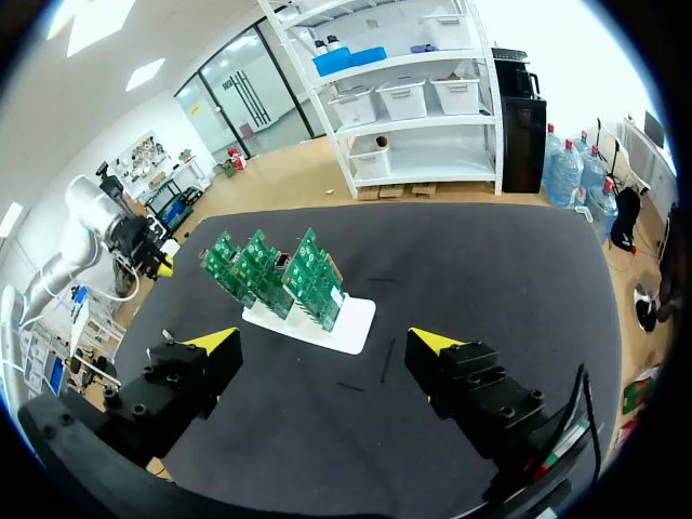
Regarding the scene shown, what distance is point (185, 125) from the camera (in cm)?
340.3

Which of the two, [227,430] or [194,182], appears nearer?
[227,430]

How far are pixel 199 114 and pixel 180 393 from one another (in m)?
5.064

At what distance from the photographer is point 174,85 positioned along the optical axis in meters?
2.810

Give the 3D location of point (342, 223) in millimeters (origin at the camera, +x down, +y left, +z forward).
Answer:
(-57, -22, 455)

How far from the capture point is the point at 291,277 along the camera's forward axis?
203mm

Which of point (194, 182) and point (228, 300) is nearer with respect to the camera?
point (228, 300)

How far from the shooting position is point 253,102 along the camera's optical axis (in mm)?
3072

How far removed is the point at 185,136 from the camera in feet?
11.308

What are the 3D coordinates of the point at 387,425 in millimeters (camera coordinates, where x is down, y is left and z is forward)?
(191, -62, 191)

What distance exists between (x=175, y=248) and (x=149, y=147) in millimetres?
2486

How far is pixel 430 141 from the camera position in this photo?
1620 mm

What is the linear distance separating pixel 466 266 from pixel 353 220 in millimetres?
237

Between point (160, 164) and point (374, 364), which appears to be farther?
point (160, 164)

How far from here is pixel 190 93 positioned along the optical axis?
300.3 centimetres

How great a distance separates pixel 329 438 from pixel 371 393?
77 millimetres

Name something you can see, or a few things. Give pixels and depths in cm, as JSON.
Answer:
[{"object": "dark matte table", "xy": [487, 281], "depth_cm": 25.7}, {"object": "flat white rectangular stand", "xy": [344, 325], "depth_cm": 29.9}]

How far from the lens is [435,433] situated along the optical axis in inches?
6.46
